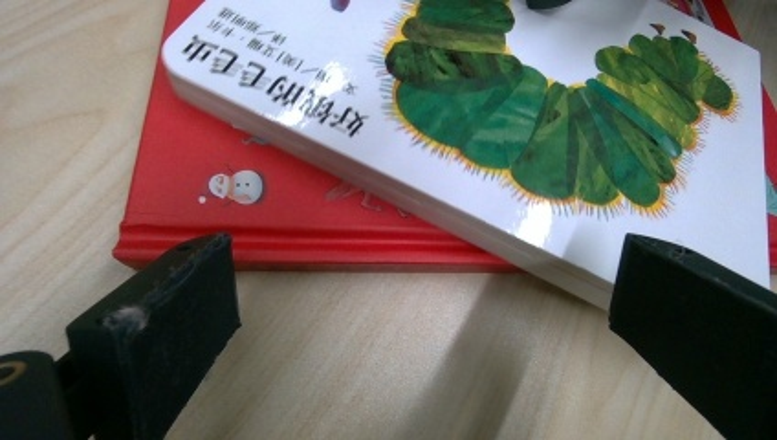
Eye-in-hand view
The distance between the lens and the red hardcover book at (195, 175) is 10.3 cm.
